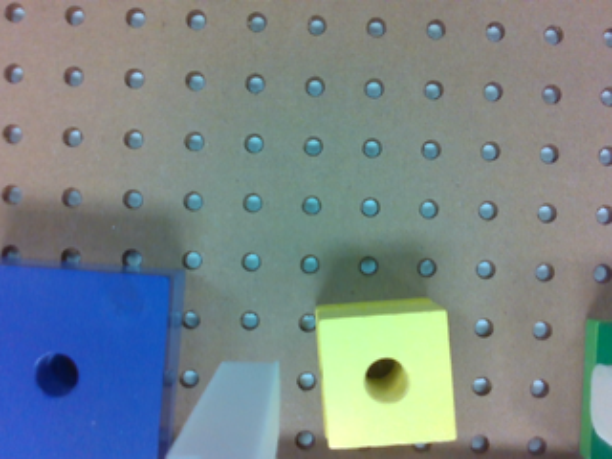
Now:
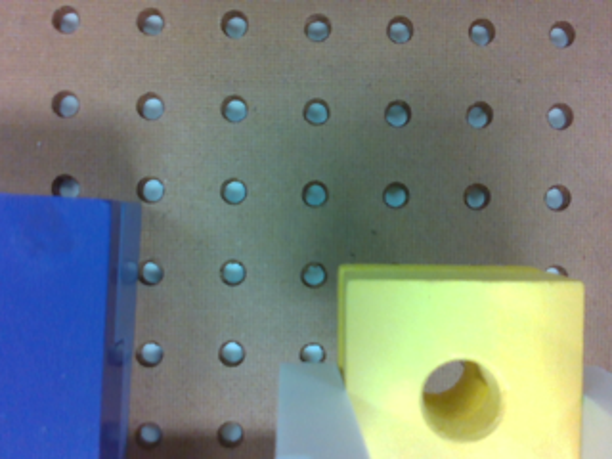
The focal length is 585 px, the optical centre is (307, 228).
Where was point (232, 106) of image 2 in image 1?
[251, 199]
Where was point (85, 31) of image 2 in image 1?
[147, 147]
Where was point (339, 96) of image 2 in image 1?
[328, 194]
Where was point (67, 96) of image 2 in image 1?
[134, 193]
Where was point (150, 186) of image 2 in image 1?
[191, 257]
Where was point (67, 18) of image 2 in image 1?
[133, 136]
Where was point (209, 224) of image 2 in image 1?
[233, 285]
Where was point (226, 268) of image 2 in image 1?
[245, 317]
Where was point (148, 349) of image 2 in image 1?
[187, 374]
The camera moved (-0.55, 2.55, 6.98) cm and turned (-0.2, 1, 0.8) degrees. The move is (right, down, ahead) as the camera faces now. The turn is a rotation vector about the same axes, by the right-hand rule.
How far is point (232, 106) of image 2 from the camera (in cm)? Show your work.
In image 1: (251, 199)
Lens distortion: small
Corrected for the turn = (251, 199) rotated by (0.2, -1, -0.8) degrees = (240, 198)
Shift in y = 198 - 106 = 92 px
Pixels from centre = 198 - 228 = -30 px
Depth = (focal length * move down - pixels from centre * move ahead) / shift = (585 * 2.55 - (-30) * 6.98) / 92 = (1491.75 - (-209.4)) / 92 = 1701.15 / 92 = 18.5 cm
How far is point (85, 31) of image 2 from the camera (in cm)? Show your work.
In image 1: (147, 147)
Lens distortion: small
Corrected for the turn = (147, 147) rotated by (0.2, -1, -0.8) degrees = (135, 147)
Shift in y = 147 - 31 = 116 px
Pixels from centre = 147 - 228 = -81 px
Depth = (focal length * move down - pixels from centre * move ahead) / shift = (585 * 2.55 - (-81) * 6.98) / 116 = (1491.75 - (-565.38)) / 116 = 2057.13 / 116 = 17.7 cm
